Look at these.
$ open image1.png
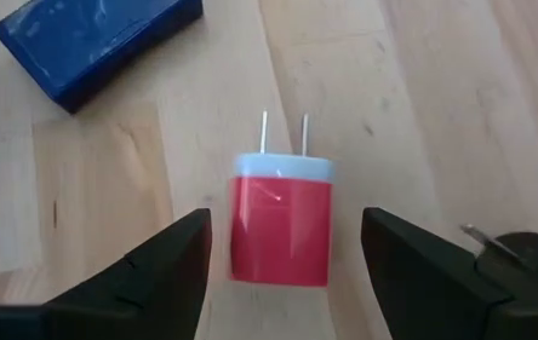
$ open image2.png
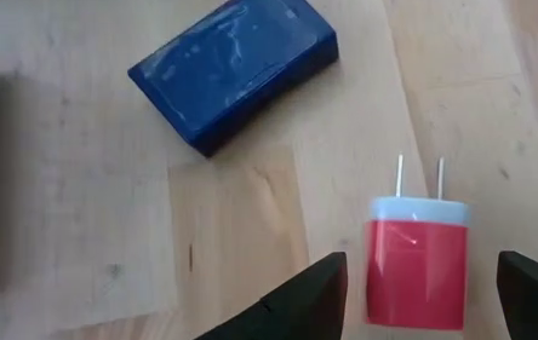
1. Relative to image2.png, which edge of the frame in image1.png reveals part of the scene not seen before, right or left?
Right.
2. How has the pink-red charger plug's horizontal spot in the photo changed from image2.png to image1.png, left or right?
Left.
